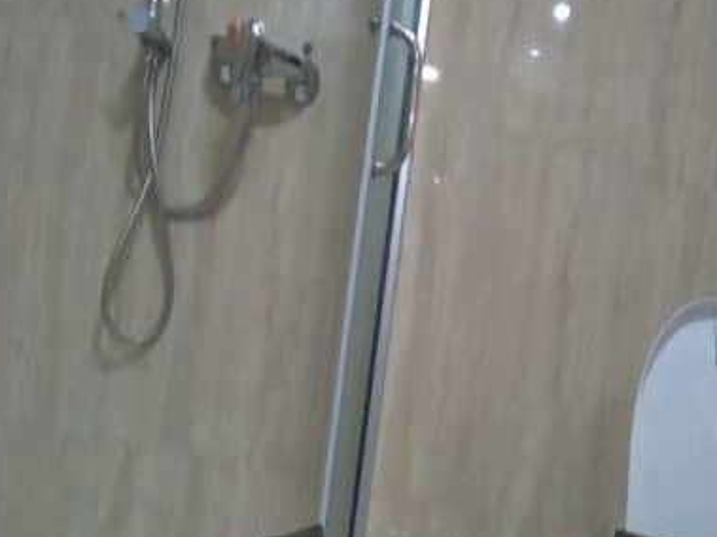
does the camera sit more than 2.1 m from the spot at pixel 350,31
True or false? false
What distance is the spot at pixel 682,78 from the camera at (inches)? That's 50.6 in.
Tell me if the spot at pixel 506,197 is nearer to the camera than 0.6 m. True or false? false
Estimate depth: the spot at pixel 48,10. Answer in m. 1.288 m or so.
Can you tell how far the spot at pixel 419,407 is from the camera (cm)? 124.9 cm or so.
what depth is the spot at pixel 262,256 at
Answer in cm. That's 126.4 cm.
